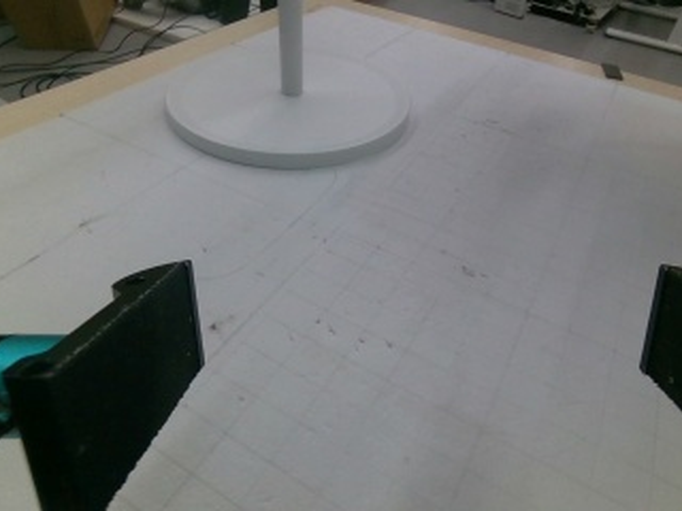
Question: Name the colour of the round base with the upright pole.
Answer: The round base is white.

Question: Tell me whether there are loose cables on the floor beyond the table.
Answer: Yes, at the upper left.

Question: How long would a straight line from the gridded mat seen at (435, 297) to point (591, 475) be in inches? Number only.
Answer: 4.5

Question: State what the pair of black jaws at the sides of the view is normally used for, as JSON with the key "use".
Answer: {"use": "gripping and holding objects"}

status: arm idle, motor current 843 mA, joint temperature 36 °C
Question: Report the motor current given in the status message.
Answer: 843 mA

